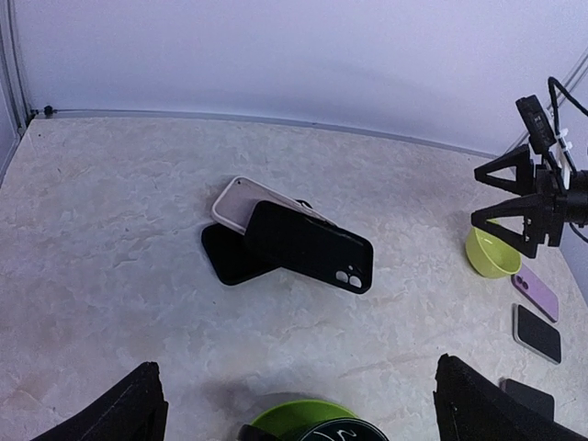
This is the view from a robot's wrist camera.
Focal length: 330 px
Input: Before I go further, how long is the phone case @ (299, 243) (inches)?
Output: Around 6.0 in.
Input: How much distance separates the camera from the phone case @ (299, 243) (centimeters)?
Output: Around 36.1 cm.
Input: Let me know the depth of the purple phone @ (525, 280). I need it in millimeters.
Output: Around 495 mm.
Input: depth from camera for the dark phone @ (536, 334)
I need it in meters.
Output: Around 0.421 m.
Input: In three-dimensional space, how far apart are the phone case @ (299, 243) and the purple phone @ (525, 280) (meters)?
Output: Around 0.457 m.
